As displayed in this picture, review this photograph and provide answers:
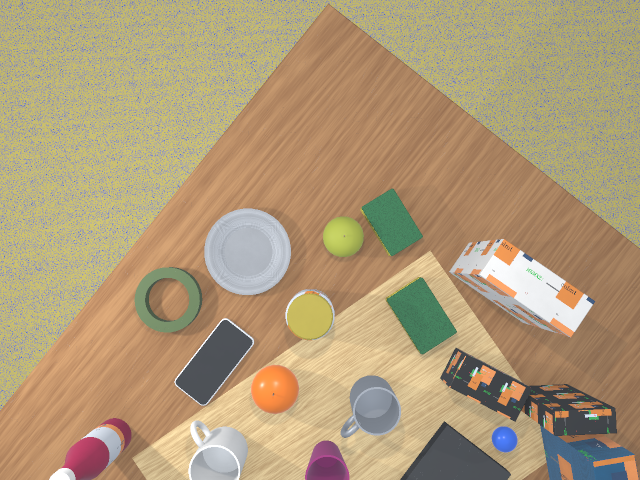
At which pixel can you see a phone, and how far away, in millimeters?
(214, 361), 1080 millimeters

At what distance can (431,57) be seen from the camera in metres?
1.76

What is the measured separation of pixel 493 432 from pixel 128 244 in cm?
112.0

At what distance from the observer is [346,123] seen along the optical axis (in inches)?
43.43

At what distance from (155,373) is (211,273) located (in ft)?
0.67

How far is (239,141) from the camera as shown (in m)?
1.10

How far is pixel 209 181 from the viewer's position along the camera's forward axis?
1.10 meters

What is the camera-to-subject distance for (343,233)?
1.03 meters

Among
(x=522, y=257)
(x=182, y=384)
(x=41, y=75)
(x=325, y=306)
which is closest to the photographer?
(x=522, y=257)

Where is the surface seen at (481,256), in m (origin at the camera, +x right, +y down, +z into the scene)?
(0.247, 0.025, 0.948)

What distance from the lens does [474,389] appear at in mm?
1011

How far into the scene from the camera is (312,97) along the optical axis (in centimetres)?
110.4

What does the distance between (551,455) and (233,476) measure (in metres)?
0.54

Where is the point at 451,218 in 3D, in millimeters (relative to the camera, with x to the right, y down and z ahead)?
(233, -38, 1099)

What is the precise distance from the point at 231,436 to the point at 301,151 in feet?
1.65

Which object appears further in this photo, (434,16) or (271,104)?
(434,16)

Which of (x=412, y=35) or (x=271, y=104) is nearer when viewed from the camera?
(x=271, y=104)

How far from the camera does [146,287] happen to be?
106.8 centimetres

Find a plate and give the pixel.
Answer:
[247, 251]
